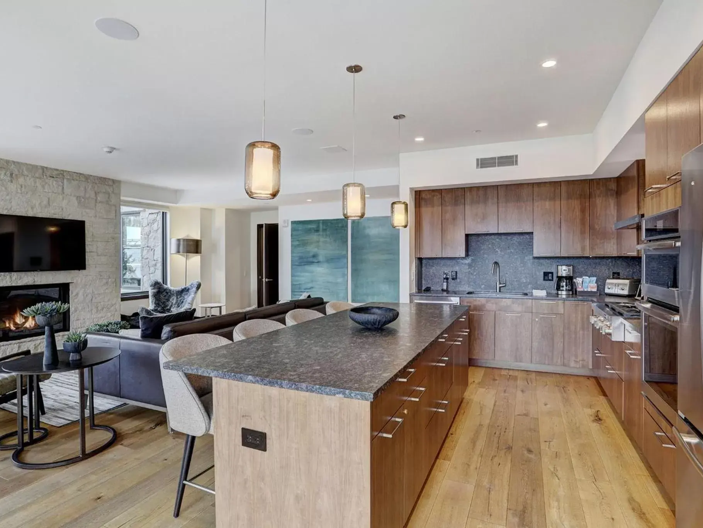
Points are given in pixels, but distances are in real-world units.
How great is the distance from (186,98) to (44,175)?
3891 millimetres

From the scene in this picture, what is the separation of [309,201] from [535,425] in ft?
18.4

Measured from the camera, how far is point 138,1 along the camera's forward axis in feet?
7.20

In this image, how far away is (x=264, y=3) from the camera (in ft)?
7.30

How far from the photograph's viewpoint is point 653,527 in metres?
2.04

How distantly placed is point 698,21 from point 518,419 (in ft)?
9.42

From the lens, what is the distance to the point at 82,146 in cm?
489

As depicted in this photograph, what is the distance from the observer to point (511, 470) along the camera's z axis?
2576mm

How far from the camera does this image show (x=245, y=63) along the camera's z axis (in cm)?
290

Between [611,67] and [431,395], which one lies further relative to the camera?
[611,67]

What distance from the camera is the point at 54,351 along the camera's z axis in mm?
2877

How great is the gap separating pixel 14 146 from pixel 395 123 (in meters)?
4.57

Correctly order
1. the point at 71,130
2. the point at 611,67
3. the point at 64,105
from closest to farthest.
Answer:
the point at 611,67, the point at 64,105, the point at 71,130

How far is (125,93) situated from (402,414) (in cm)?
340

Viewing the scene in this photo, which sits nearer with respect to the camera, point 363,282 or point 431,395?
point 431,395

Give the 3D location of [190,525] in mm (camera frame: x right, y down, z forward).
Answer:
(-816, 1325, 2048)

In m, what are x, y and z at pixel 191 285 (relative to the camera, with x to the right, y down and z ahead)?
(-2.86, 0.38, 7.22)

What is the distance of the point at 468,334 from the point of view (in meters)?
4.19

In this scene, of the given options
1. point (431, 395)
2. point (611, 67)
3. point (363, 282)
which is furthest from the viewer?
point (363, 282)

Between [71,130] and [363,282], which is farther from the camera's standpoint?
[363,282]

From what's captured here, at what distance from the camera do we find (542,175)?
4.78 metres

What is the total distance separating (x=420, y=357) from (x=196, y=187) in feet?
22.5

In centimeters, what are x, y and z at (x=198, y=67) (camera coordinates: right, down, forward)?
(-112, -144, 295)
